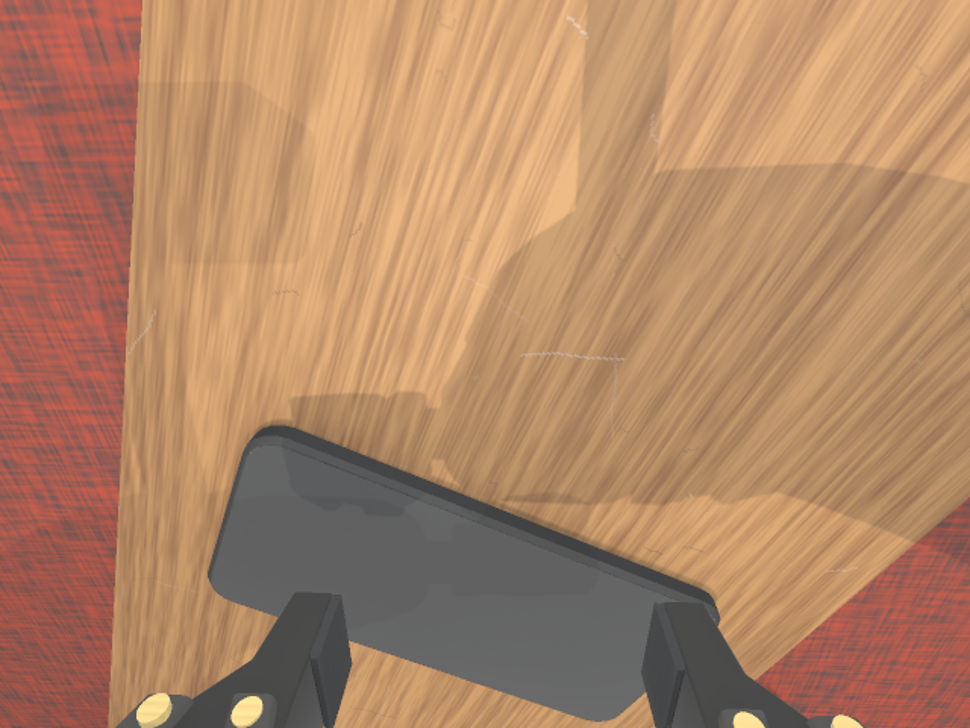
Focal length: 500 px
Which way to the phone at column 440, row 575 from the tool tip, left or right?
Left.
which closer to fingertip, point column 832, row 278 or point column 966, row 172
Point column 832, row 278.
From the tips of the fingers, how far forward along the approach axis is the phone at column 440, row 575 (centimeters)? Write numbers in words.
Four centimetres.
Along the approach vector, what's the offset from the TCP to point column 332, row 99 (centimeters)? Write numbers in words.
Four centimetres.
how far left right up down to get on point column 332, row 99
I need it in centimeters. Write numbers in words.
Left by three centimetres, up by ten centimetres.
